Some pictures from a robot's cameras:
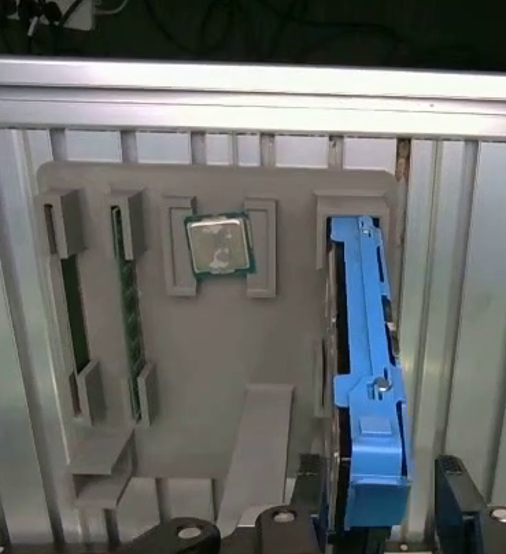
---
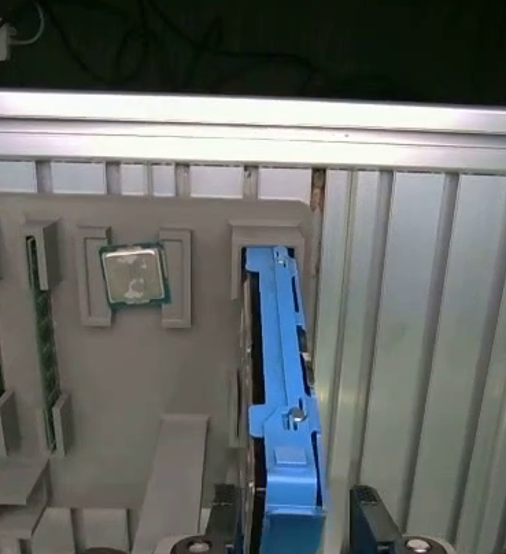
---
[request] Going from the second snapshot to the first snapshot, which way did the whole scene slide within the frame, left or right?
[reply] right
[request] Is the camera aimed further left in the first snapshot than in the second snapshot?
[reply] yes
